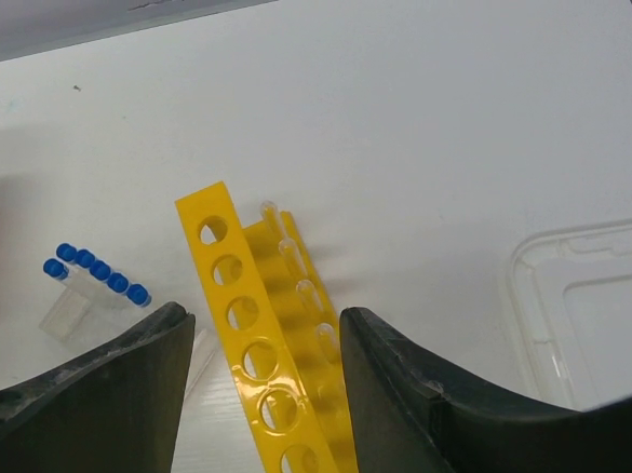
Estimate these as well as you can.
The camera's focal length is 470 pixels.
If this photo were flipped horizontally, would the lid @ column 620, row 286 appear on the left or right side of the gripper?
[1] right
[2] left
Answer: [2]
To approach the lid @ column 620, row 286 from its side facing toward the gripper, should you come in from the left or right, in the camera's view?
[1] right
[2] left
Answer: [2]
